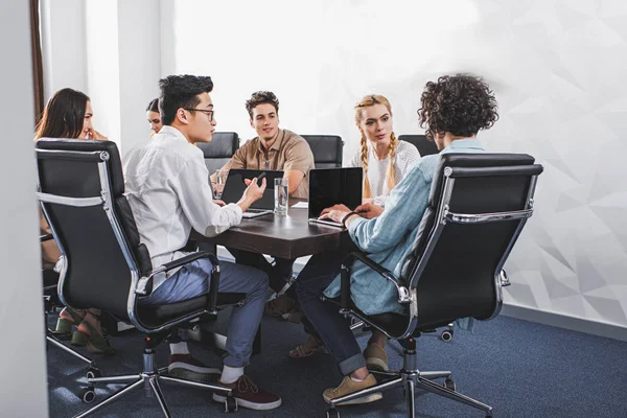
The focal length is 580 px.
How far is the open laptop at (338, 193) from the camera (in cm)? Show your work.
Endpoints: (308, 194), (362, 194)
Actual span ≈ 24.4 cm
Span in pixels = 362 - 308 = 54 px
Depth = focal length · actual span / span in pixels = 580 · 24.4 / 54 = 262.1 cm
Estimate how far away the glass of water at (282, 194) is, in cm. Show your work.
Endpoints: (282, 177), (281, 216)
Actual span ≈ 19.4 cm
Span in pixels = √((282 - 281)² + (216 - 177)²) = 39 px
Depth = focal length · actual span / span in pixels = 580 · 19.4 / 39 = 288.5 cm
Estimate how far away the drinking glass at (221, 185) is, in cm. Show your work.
Endpoints: (224, 170), (217, 198)
Actual span ≈ 18.6 cm
Span in pixels = √((224 - 217)² + (198 - 170)²) = 29 px
Depth = focal length · actual span / span in pixels = 580 · 18.6 / 29 = 372.0 cm
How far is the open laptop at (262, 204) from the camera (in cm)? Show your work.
Endpoints: (221, 198), (283, 172)
Actual span ≈ 34.6 cm
Span in pixels = √((283 - 221)² + (198 - 172)²) = 67 px
Depth = focal length · actual span / span in pixels = 580 · 34.6 / 67 = 299.5 cm
